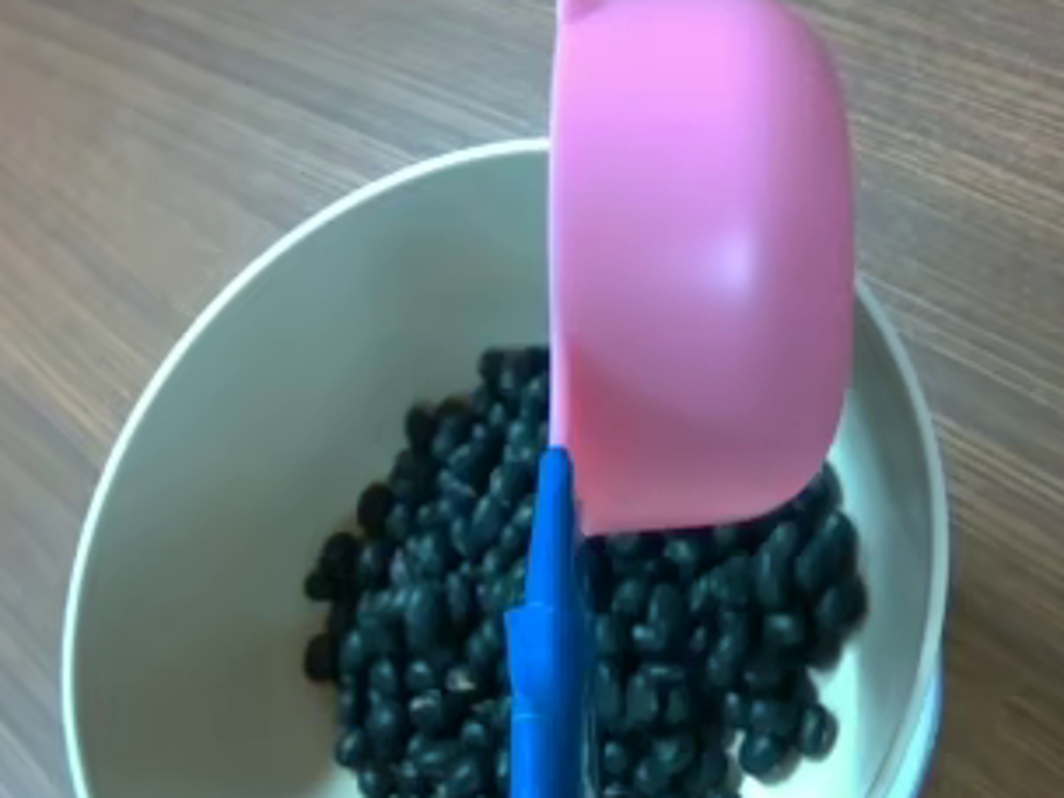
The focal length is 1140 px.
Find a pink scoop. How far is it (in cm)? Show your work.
Position in the image: (701, 152)
Edge pixels: (551, 255), (852, 255)
Span in pixels = 852 - 551 = 301 px
True span: about 3.6 cm
Distance = focal length * true span / span in pixels = 1140 * 3.6 / 301 = 13.6 cm
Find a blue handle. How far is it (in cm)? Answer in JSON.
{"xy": [547, 631], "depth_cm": 9.3}
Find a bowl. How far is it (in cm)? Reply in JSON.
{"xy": [351, 323], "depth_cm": 25.5}
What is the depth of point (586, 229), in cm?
13.1
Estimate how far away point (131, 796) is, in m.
0.215
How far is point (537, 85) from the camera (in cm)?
35.8
